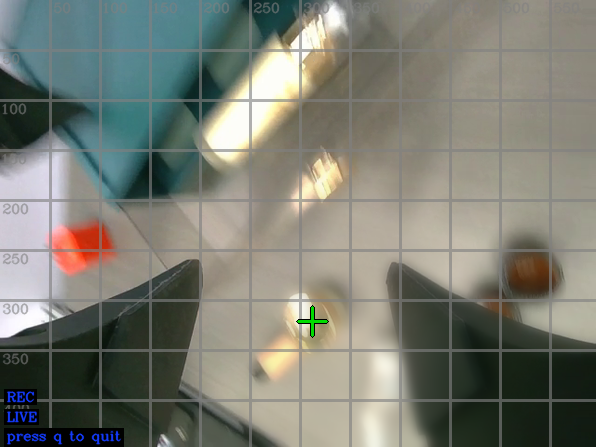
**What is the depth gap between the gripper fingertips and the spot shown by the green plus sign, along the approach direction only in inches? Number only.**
3.2

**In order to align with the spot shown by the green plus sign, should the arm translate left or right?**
right

